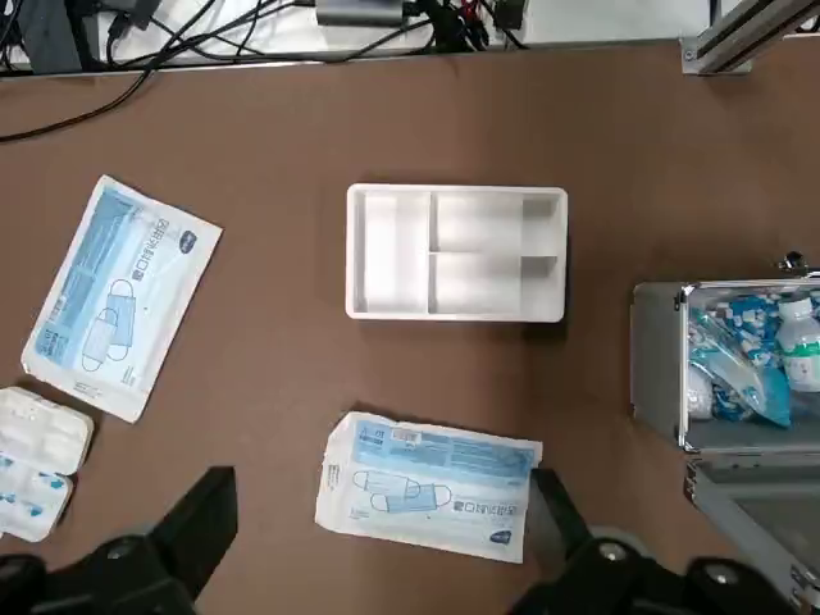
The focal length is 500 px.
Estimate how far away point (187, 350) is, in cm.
57.2
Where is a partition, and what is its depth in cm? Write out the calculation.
Position in the image: (456, 251)
Edges: (346, 251), (567, 255)
Span in the image = √((567 - 346)² + (255 - 251)²) = 221 px
Physical span ≈ 24.1 cm
Depth = focal length × physical span / span in the image = 500 × 24.1 / 221 = 54.5 cm
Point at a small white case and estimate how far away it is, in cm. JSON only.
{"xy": [39, 461], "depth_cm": 56.9}
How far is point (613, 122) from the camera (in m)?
0.56
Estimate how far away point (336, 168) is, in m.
0.56
